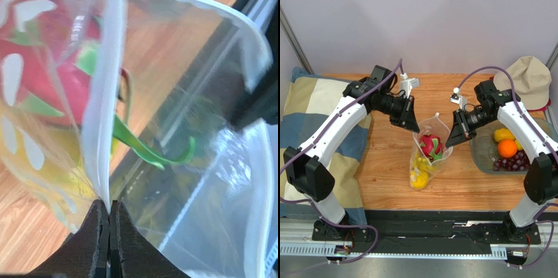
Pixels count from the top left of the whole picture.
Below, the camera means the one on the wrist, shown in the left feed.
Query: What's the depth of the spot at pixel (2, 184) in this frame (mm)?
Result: The depth is 374 mm.
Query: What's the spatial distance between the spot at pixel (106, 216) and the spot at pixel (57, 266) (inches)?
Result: About 1.7 in.
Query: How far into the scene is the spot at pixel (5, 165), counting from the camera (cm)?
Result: Estimated at 37.1 cm.
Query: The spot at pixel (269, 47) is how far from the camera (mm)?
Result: About 180 mm.
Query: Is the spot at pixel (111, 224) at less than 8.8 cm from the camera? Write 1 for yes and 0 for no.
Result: 0
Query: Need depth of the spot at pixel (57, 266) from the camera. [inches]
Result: Estimated at 3.1 in.
